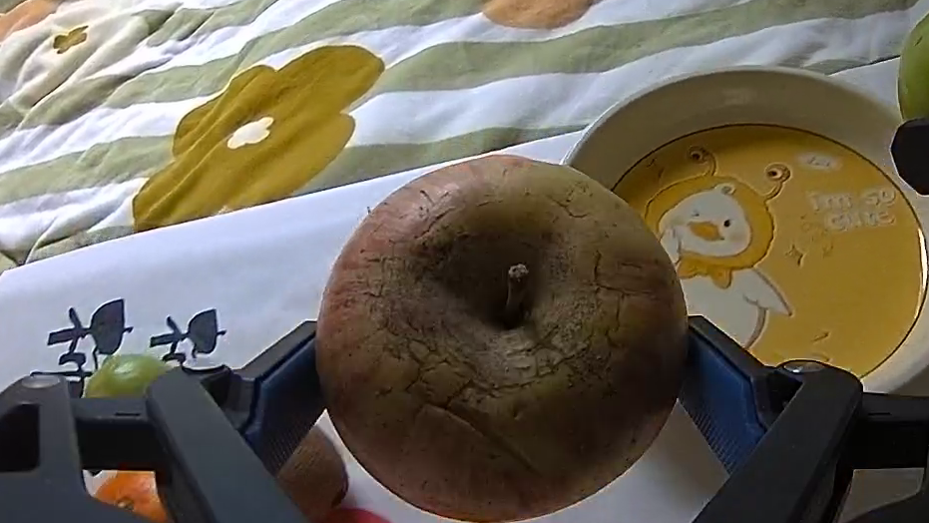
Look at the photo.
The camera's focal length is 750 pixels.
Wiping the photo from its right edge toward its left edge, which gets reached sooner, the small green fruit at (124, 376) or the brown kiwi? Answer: The brown kiwi
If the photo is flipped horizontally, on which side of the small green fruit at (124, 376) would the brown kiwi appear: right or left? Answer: Left
